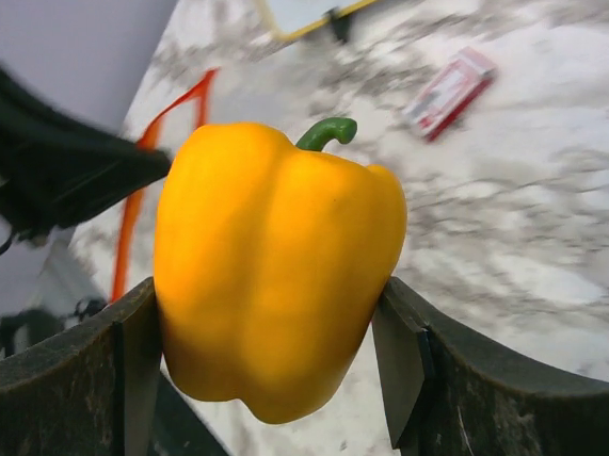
camera to the surface at 53,54 distance pls
Use a full sentence.
The distance from the camera to the surface at 53,54 is 0.674 meters.
Along the viewing direction, how far away is the surface at 592,298? Use a full sentence.
From where the picture was taken, the surface at 592,298 is about 0.306 meters away.
What is the distance between the surface at 242,436 and the surface at 122,23, measured point to point? Use a full sentence.
As the crow flies, the surface at 242,436 to the surface at 122,23 is 0.636 meters.
The surface at 105,368 is how far from the camera? Use a full sentence.
Along the camera's viewing axis, the surface at 105,368 is 0.090 meters out.
nearer the camera? the surface at 242,436 or the surface at 122,23
Use a full sentence.
Between the surface at 242,436 and the surface at 122,23, the one that comes first in depth is the surface at 242,436.
